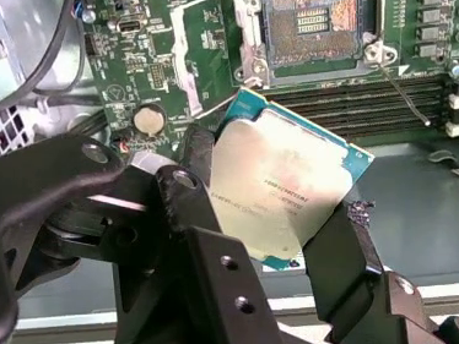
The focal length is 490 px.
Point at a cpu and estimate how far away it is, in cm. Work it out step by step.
Position in the image: (281, 186)
Endpoints: (214, 152), (329, 215)
Span in the image = sqrt((329 - 214)^2 + (215 - 152)^2) = 131 px
Real span ≈ 4.1 cm
Distance from the camera = focal length * real span / span in the image = 490 * 4.1 / 131 = 15.3 cm
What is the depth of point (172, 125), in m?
0.337
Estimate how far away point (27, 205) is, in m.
0.082
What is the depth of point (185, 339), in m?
0.076
